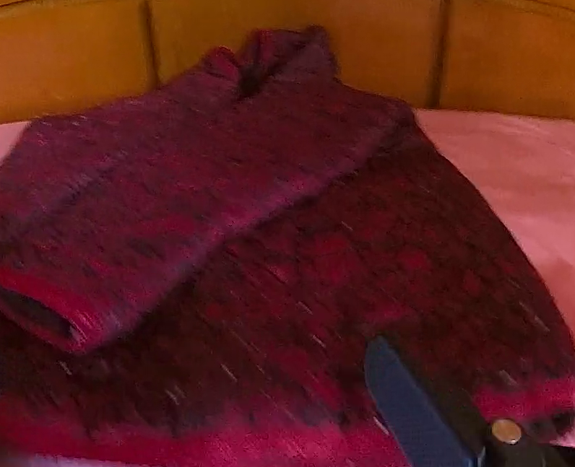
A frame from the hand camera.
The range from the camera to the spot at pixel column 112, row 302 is 0.20 metres.
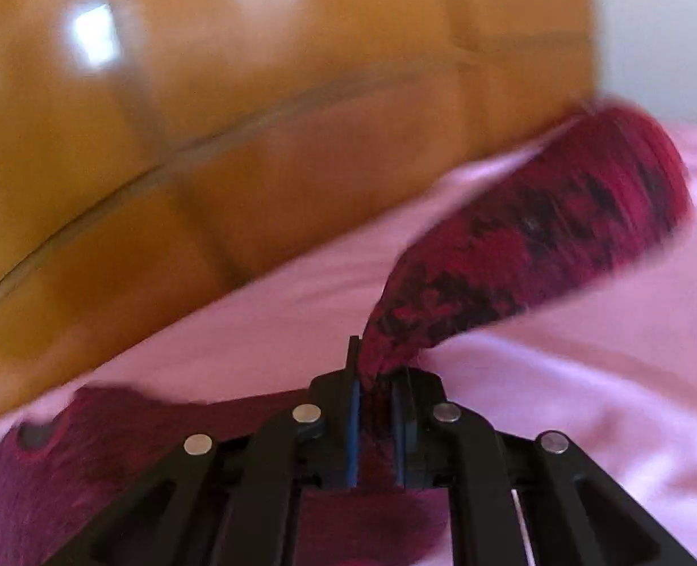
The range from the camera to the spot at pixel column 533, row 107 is 0.45 metres.
